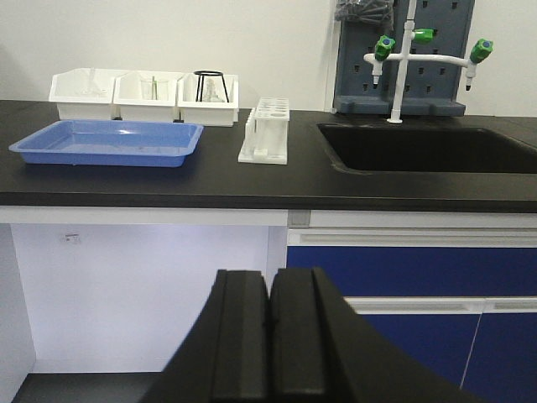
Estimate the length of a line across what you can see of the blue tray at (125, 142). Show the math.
Physical size ≈ 33.6 cm
Edges: (20, 140), (196, 145)
Size in the image = √((196 − 20)² + (145 − 140)²) = 176 px
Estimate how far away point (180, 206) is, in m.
0.674
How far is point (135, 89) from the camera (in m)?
1.216
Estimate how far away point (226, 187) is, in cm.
70.8
